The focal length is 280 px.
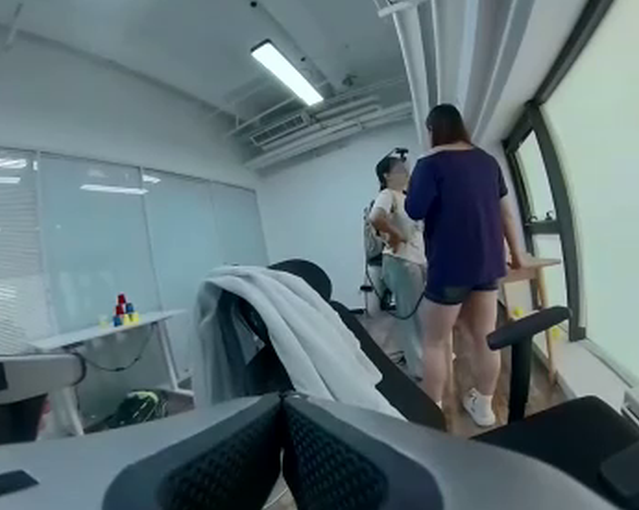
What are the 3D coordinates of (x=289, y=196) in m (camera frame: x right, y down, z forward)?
(-0.500, -0.974, 4.566)

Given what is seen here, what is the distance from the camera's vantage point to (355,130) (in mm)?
3906

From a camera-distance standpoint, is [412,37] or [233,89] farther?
[233,89]

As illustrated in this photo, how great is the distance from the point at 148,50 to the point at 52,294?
257.0 centimetres

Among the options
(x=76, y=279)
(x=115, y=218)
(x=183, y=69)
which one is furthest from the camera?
(x=183, y=69)

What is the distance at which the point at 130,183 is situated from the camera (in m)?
2.512

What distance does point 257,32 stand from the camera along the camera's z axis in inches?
96.08

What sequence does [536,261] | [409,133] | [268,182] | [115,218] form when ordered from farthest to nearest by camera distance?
[268,182], [409,133], [115,218], [536,261]

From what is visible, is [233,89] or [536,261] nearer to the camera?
[536,261]

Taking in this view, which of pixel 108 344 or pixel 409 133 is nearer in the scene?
pixel 108 344

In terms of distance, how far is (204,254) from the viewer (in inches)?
132.36

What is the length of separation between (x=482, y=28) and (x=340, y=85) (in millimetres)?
2683

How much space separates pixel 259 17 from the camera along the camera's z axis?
2243mm

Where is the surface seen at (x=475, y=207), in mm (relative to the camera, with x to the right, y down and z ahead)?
(700, -207, 1177)

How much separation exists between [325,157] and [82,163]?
11.029 feet

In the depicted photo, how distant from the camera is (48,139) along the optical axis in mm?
1698

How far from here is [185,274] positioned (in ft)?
9.950

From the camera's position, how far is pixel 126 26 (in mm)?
1765

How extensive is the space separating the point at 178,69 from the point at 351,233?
3246mm

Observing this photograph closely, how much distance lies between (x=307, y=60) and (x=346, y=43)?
1.775 feet

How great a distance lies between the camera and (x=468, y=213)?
1.182m

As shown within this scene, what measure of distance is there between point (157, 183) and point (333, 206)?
2.566 m

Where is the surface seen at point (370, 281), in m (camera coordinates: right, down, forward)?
(0.385, 0.203, 2.106)
